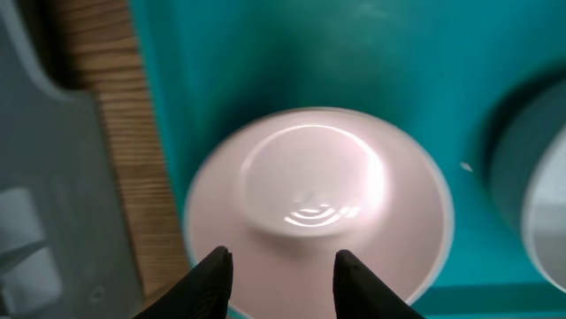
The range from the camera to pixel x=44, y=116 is 13.4 cm.
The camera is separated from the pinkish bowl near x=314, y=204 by 17.3 cm.
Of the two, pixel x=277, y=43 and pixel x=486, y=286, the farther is pixel x=486, y=286.
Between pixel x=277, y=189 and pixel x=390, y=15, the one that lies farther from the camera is pixel x=277, y=189.
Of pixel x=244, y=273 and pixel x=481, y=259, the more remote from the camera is pixel x=481, y=259.
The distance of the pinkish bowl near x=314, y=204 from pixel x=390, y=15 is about 10.9 cm.
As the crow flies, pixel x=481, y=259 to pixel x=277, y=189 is 14.2 cm.
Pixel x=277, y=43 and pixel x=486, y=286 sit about 20.7 cm from each other.
